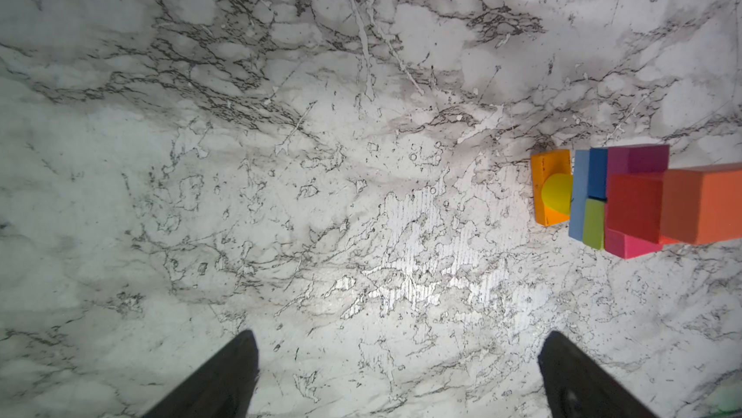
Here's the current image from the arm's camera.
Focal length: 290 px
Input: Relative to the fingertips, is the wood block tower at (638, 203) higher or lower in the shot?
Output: The wood block tower at (638, 203) is higher in the shot.
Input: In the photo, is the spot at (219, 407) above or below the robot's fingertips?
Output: The spot at (219, 407) appears below the robot's fingertips in the photo.
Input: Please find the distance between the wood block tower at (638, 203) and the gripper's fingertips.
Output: The Euclidean distance from the gripper fingertips to the wood block tower at (638, 203) is 14.2 cm.
